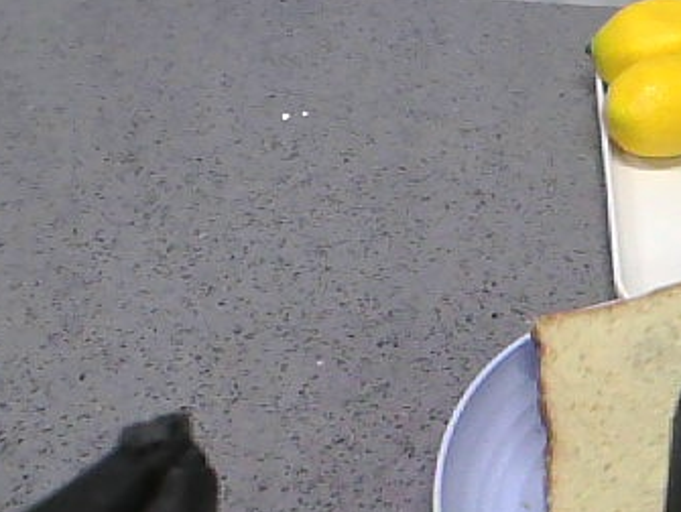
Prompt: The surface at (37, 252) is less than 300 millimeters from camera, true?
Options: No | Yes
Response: No

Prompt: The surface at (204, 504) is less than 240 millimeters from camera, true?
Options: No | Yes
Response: Yes

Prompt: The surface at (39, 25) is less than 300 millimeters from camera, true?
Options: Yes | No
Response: No

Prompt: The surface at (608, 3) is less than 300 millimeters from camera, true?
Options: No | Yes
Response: No

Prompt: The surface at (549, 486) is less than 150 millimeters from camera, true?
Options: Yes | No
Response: No

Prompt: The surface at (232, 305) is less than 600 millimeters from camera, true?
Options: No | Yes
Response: Yes

